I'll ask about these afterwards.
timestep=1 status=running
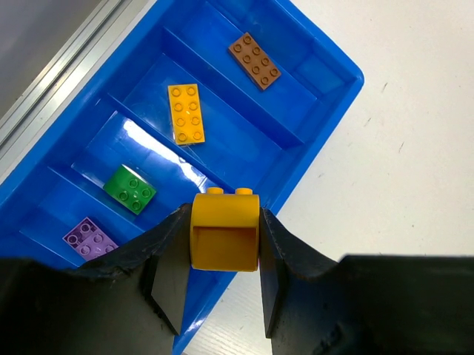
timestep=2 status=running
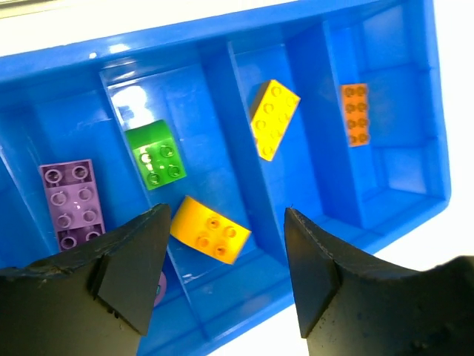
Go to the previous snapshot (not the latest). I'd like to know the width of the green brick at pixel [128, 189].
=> About 5 cm.
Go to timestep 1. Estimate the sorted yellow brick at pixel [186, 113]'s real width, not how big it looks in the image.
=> About 3 cm.
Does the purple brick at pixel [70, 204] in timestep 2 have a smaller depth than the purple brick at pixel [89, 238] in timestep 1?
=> Yes.
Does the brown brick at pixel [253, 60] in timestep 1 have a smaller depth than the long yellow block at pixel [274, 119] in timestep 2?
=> No.
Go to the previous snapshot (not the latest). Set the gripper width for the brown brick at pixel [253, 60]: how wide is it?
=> About 3 cm.
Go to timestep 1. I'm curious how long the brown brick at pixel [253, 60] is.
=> About 6 cm.
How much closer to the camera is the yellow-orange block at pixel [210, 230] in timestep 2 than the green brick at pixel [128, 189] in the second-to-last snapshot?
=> 8 cm.
